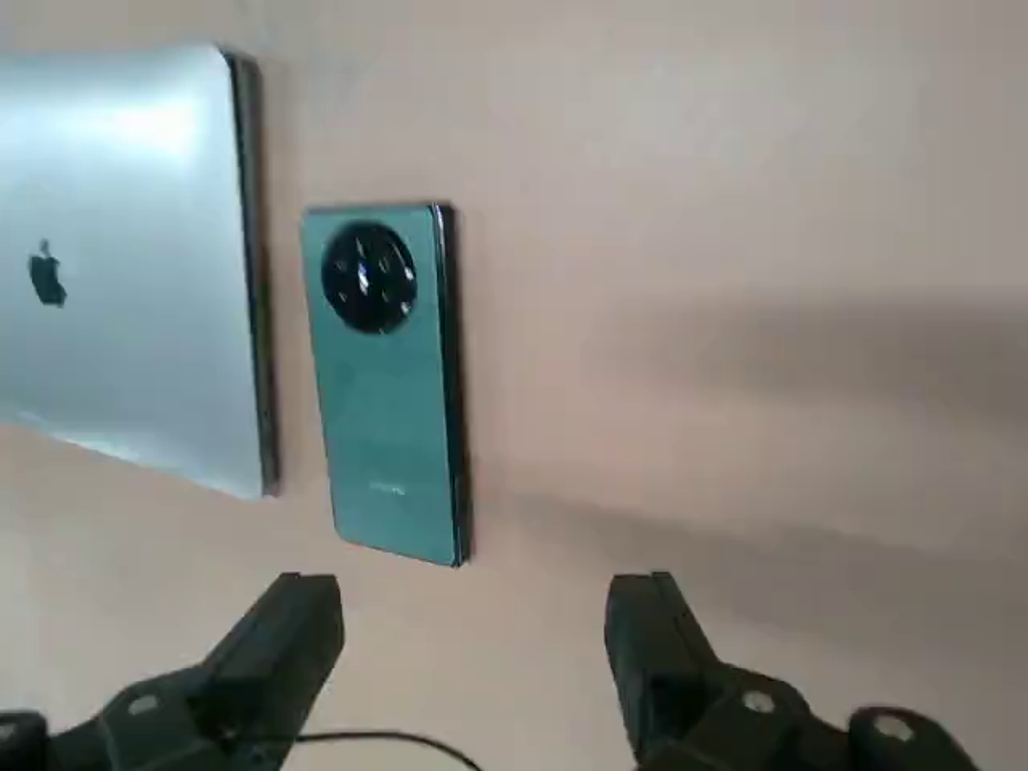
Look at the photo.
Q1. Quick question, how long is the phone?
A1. It's about 151 millimeters long.

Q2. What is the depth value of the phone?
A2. Estimated at 259 millimeters.

